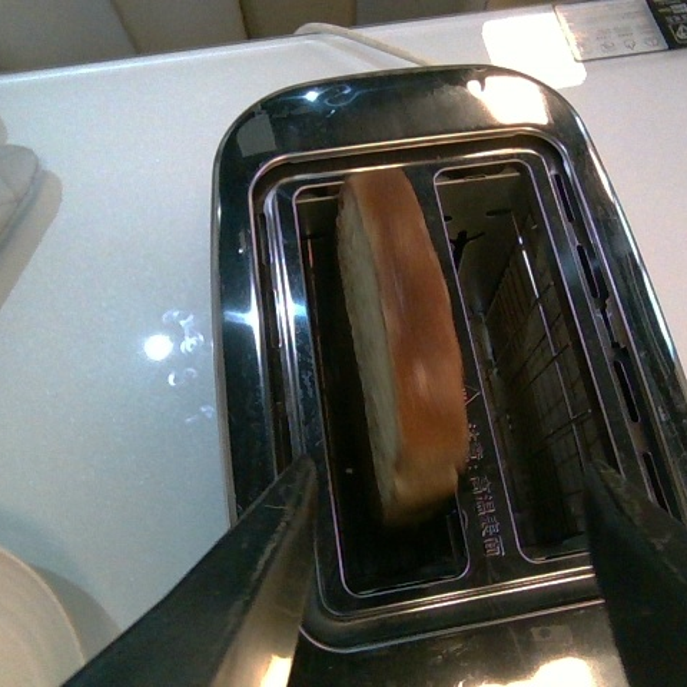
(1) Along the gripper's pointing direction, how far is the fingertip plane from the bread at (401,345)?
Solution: 6.0 centimetres
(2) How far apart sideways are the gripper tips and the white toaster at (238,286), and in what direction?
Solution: 6.5 centimetres to the left
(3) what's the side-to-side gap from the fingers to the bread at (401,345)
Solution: 0.8 centimetres to the left
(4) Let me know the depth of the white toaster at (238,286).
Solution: 19.8 centimetres
